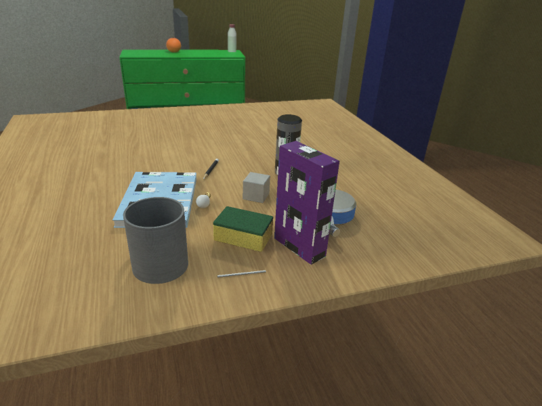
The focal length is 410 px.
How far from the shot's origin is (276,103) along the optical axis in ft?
4.582

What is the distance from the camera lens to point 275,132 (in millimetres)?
1161

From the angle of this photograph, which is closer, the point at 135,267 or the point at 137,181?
the point at 135,267

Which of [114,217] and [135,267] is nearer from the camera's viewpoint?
[135,267]

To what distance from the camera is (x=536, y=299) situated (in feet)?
5.273

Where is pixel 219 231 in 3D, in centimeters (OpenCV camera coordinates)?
(-8.8, 4.8, 69.2)

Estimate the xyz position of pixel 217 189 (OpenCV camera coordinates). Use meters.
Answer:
(-0.113, -0.029, 0.866)

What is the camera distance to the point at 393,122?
239.7 centimetres

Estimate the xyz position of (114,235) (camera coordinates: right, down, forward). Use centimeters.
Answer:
(-27.2, 5.7, 70.7)

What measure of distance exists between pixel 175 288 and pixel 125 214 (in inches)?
5.13

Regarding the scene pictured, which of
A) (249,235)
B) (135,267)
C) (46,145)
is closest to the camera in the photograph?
(135,267)

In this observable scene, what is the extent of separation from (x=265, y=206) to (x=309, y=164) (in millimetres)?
240

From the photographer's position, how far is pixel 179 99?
225.9 centimetres

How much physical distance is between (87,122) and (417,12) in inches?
68.83

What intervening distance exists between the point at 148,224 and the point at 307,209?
0.253 m

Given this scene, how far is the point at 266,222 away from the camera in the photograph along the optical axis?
0.693 meters

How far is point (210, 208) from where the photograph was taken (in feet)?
2.614

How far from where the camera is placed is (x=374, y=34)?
222.8 centimetres

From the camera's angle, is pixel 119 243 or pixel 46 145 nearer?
pixel 119 243

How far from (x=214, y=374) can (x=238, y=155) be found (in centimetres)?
69.5

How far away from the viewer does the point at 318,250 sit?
0.658 meters

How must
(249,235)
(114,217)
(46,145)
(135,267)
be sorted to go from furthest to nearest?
(46,145), (114,217), (249,235), (135,267)

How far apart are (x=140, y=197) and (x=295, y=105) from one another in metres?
0.763
